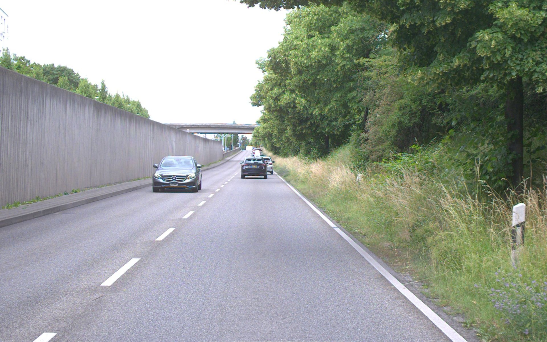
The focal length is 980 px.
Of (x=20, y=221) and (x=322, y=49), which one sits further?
(x=322, y=49)

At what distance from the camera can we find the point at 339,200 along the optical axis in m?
30.1

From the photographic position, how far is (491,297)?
9.77m

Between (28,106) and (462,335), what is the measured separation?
58.9 feet

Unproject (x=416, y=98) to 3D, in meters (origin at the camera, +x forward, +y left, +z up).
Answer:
(27.78, -4.12, 1.96)

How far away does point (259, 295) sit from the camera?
35.3ft

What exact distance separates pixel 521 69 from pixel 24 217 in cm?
1233

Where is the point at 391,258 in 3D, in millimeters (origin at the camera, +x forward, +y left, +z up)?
(14690, -1806, -1364)

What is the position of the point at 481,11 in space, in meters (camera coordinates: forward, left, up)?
(13.14, -2.82, 2.08)

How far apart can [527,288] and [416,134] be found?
72.8 feet

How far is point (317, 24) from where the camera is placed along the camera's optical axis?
1391 inches

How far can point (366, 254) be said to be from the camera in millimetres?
15056

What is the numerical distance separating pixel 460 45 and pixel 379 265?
3.36 metres

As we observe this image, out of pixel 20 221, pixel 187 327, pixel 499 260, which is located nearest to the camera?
pixel 187 327

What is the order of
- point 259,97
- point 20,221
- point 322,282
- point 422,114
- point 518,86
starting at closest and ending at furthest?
point 322,282 < point 518,86 < point 20,221 < point 422,114 < point 259,97

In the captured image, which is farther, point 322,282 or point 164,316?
point 322,282

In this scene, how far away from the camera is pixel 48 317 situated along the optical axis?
904cm

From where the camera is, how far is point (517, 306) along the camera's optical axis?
805 cm

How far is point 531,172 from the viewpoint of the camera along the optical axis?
15.9 metres

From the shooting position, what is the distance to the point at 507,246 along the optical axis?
10689 mm

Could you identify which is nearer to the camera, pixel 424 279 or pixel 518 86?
pixel 424 279

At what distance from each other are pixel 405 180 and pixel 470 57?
27.6ft

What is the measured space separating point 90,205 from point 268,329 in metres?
20.3
